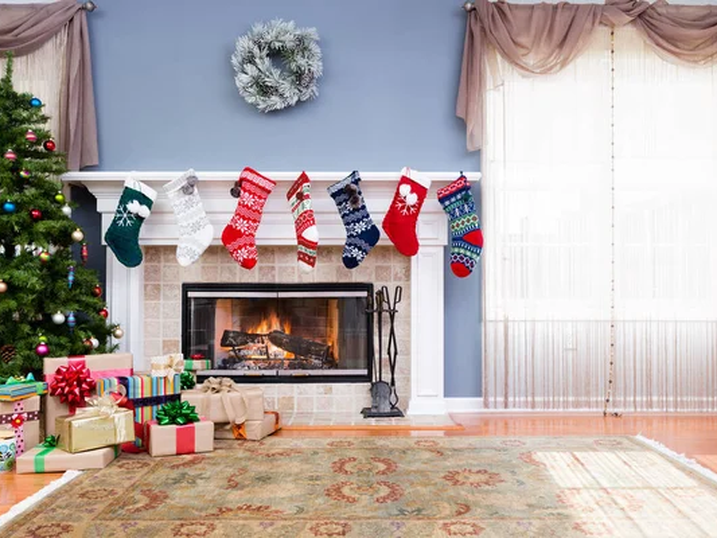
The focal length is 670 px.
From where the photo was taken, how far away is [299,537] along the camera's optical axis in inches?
75.4

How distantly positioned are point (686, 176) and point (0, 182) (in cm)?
376

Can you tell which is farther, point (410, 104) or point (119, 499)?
point (410, 104)

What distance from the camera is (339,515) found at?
2.10 metres

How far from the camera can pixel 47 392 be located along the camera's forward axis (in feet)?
9.65

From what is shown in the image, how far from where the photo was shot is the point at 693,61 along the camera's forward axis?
12.8 ft

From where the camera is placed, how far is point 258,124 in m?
3.90

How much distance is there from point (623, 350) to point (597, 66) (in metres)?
1.69

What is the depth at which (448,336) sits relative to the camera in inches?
154

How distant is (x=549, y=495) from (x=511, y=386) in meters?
1.60

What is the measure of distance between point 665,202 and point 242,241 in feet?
8.17

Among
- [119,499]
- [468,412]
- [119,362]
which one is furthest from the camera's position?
[468,412]

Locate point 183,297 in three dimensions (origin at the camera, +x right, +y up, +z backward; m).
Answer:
(-1.02, -0.17, -3.93)

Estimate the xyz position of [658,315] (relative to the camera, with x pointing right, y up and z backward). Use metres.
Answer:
(1.77, -0.27, -3.91)

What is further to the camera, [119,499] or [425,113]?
[425,113]

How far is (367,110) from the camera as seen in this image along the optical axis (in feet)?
12.8

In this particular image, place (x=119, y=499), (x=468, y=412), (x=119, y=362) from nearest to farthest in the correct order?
1. (x=119, y=499)
2. (x=119, y=362)
3. (x=468, y=412)

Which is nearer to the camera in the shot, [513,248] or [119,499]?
[119,499]

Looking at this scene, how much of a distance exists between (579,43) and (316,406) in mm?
2619

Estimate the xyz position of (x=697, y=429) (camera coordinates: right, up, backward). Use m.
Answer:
(1.75, -0.83, -3.40)

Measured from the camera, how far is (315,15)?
12.8 ft

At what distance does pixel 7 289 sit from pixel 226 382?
112cm

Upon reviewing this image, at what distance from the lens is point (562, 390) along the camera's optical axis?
388cm
